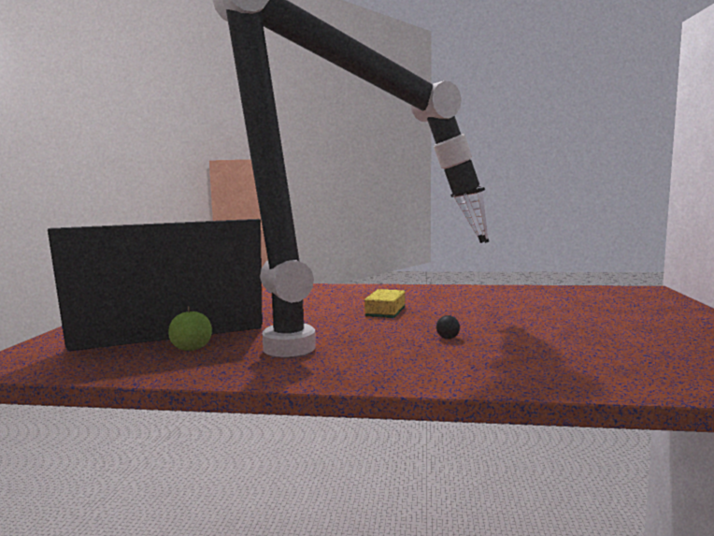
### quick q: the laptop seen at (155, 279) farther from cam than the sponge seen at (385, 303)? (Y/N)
N

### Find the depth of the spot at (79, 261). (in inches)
32.0 in

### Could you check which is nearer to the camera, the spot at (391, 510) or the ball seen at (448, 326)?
the ball seen at (448, 326)

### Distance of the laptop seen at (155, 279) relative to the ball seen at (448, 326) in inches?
19.1 in

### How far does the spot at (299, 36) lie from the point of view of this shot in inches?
30.1 in

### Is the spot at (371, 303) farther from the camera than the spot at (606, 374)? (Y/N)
Y

